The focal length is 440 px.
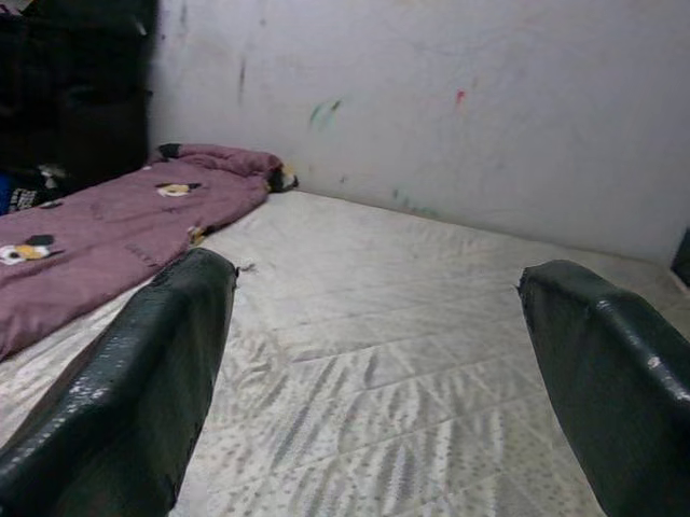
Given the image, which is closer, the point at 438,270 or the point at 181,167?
the point at 438,270

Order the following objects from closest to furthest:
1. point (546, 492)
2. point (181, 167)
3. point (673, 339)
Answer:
point (673, 339), point (546, 492), point (181, 167)

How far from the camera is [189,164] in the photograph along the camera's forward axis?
1458 mm

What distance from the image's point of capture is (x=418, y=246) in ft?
3.820

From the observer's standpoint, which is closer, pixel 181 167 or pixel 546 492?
pixel 546 492

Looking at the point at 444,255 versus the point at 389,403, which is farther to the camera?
the point at 444,255

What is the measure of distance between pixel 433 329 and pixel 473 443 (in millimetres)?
260

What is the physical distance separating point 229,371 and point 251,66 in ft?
3.535

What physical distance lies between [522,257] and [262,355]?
77.8cm

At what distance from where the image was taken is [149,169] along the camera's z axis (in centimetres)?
140.2

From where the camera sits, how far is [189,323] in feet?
0.240

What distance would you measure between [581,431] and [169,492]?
0.072m

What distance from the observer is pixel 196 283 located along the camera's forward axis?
0.261 feet

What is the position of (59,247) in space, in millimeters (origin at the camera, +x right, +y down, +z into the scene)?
(-604, -16, 923)

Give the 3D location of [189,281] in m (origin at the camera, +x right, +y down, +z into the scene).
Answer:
(-0.028, 0.005, 0.079)

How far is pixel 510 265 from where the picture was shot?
111.9cm

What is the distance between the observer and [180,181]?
4.356ft

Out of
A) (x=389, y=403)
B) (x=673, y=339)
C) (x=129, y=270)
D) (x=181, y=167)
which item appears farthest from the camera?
(x=181, y=167)

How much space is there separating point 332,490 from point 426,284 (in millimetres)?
549

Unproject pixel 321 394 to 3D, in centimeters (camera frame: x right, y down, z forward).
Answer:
(-3.4, 20.7, 64.5)

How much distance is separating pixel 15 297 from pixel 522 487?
2.698 ft

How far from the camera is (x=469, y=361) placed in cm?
75.2

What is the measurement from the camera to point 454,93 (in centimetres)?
123.9
